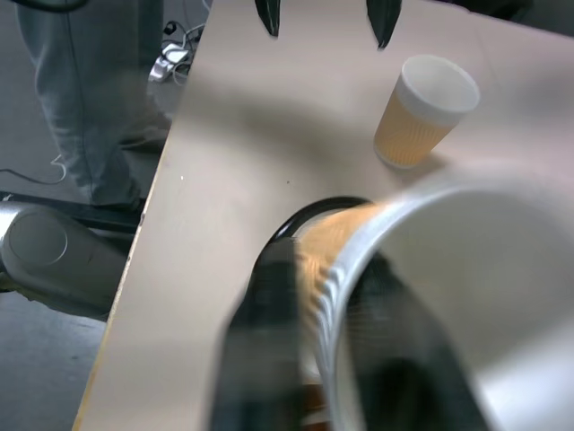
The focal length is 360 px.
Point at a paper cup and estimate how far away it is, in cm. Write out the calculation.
Location: (435, 93)
Edge pixels: (395, 86), (444, 136)
Apparent span = √((444 − 395)² + (136 − 86)²) = 70 px
Actual span ≈ 6.3 cm
Depth = focal length × actual span / apparent span = 360 × 6.3 / 70 = 32.4 cm
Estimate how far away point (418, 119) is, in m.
0.306
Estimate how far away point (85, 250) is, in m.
0.392
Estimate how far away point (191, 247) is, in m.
0.272
